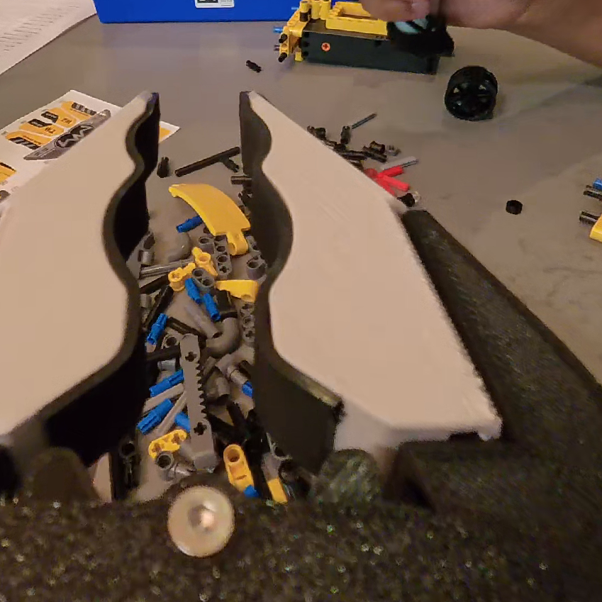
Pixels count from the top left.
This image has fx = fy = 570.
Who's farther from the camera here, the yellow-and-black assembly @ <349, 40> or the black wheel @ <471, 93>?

The yellow-and-black assembly.

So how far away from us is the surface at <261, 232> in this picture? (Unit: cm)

10.9 centimeters.

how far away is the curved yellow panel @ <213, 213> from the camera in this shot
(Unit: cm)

30.3 centimeters.

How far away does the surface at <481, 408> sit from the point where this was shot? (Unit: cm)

7.5 centimeters.

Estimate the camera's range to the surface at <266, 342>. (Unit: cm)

7.7 centimeters.

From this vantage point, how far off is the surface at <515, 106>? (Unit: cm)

39.4 centimeters.

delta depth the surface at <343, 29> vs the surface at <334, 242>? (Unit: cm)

33.4 centimeters.

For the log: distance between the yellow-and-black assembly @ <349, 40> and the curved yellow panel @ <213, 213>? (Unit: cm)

21.5 centimeters.

